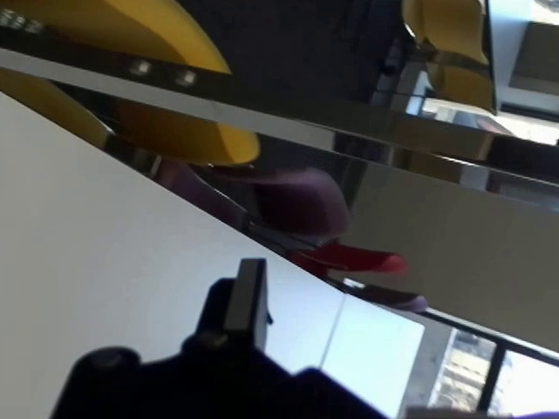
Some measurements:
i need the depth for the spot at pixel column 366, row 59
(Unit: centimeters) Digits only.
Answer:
384.3
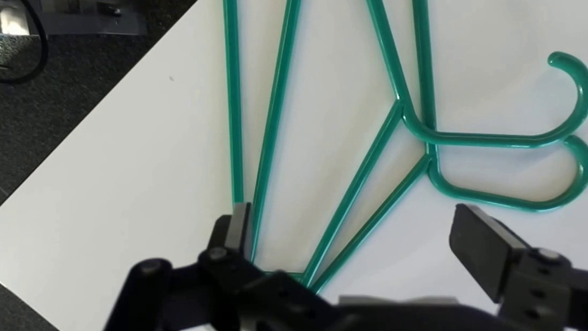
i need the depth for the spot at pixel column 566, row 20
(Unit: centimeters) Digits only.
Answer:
23.9
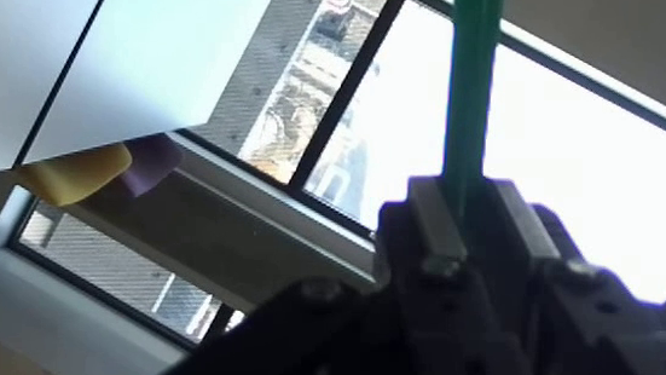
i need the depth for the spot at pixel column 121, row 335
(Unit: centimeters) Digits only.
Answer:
334.7
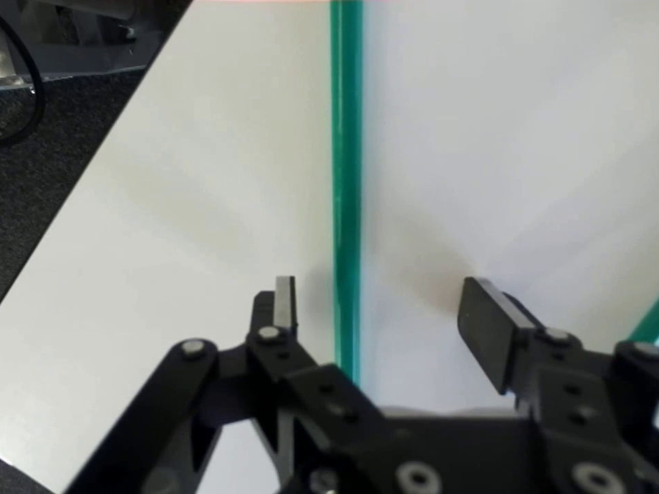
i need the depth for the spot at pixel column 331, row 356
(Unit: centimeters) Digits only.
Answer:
18.0
